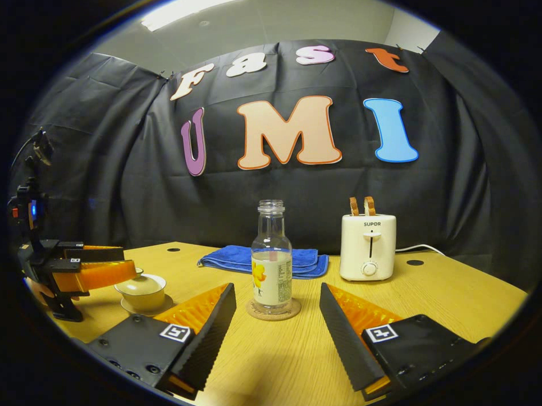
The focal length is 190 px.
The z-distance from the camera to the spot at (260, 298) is 0.25 m.
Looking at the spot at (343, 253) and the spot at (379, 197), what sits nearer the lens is the spot at (343, 253).
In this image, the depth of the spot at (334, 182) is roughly 0.57 m.
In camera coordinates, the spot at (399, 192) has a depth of 0.49 m.
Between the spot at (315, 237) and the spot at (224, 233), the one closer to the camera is the spot at (315, 237).
